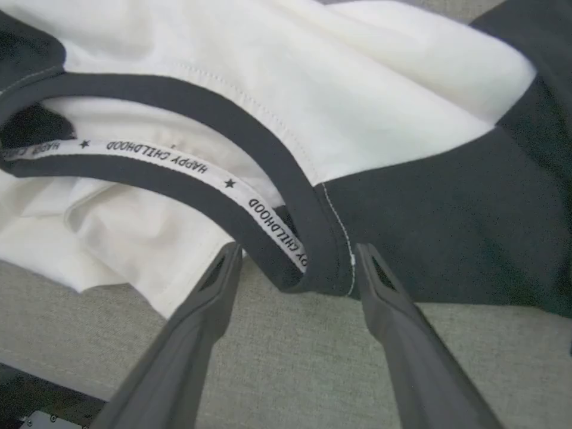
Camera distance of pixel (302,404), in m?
0.132
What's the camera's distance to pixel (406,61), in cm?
11.8
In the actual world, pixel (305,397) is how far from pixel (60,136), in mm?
163
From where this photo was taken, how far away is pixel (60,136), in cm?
13.6
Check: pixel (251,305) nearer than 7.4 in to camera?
Yes.
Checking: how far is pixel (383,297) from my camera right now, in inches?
3.2
